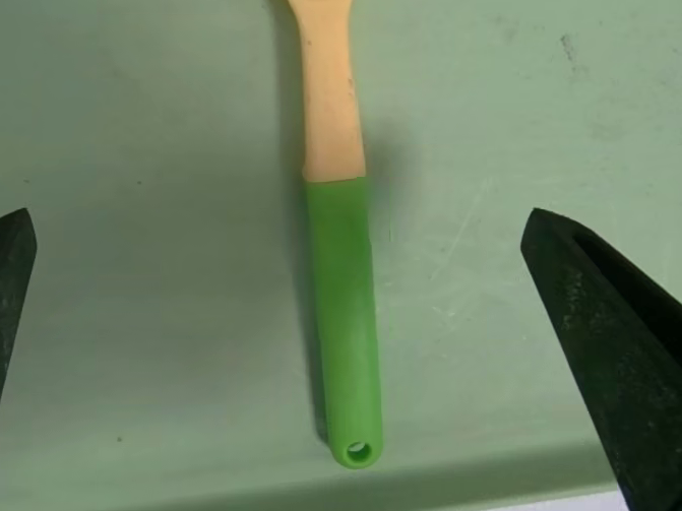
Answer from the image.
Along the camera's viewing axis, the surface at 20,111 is 15.3cm out.
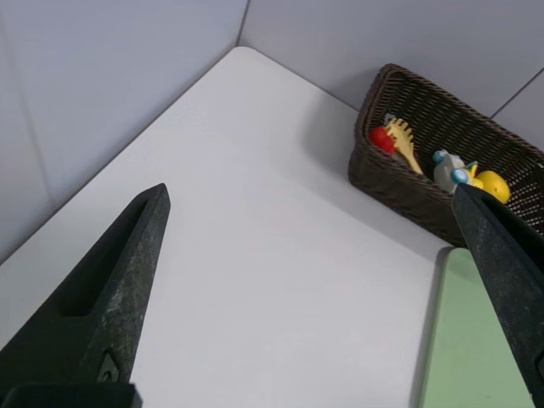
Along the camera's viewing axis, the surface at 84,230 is 39.9cm out.
